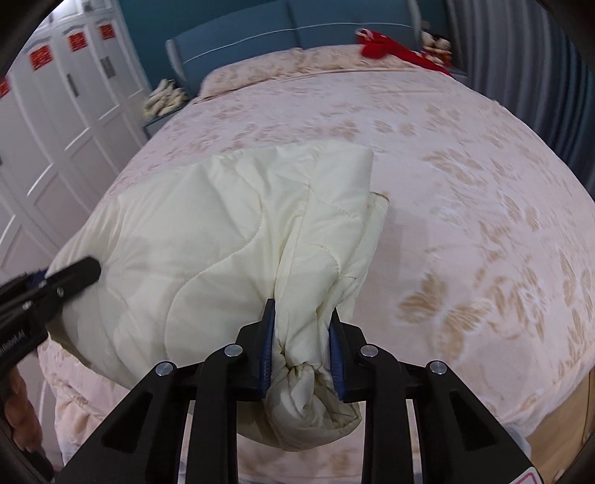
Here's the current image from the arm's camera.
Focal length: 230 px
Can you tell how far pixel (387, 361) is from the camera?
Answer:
Looks like 7.1 cm.
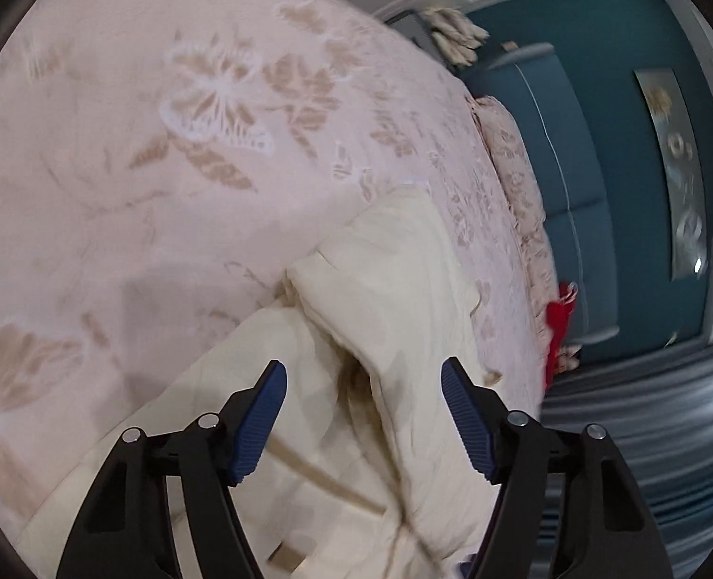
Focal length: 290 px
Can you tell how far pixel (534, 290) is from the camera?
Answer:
Looks like 128.9 cm.
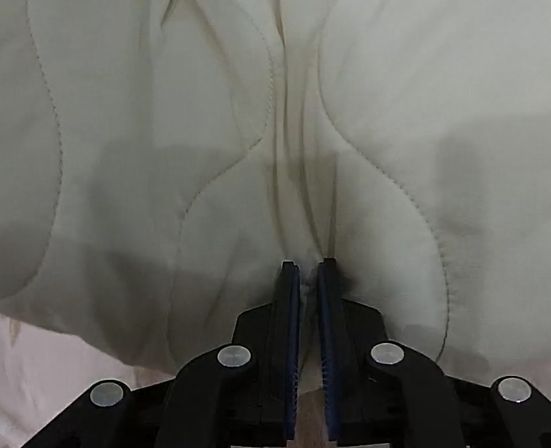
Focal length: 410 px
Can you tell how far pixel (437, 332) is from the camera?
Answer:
Looks like 10.0 cm.
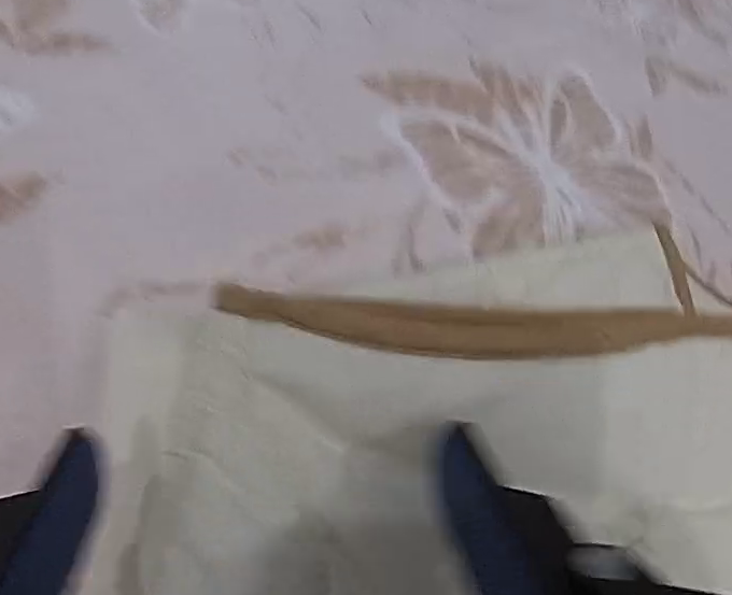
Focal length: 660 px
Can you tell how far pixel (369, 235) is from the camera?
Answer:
Looks like 23.6 cm.
